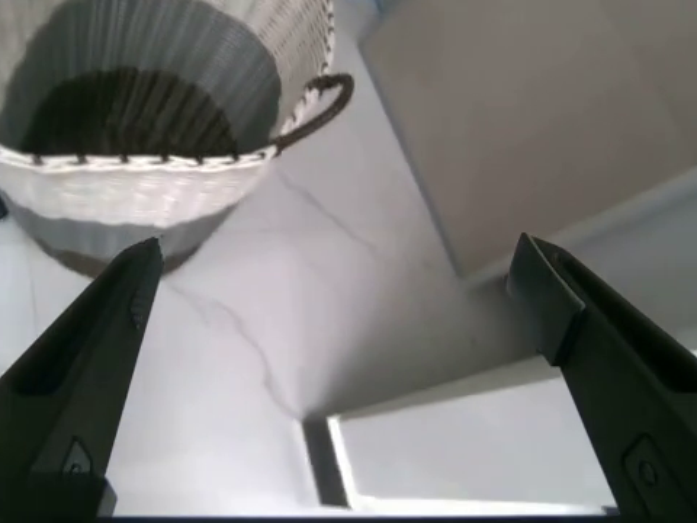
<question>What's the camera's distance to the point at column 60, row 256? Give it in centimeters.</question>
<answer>~65.2 cm.</answer>
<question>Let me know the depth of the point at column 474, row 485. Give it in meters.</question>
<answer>~0.576 m.</answer>
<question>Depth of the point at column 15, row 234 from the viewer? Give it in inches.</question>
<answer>~27.8 in.</answer>
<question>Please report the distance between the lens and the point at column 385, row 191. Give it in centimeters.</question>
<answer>~123.5 cm.</answer>
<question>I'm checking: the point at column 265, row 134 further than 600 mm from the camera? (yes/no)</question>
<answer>Yes.</answer>
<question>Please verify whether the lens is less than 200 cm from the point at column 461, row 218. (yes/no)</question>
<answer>Yes.</answer>
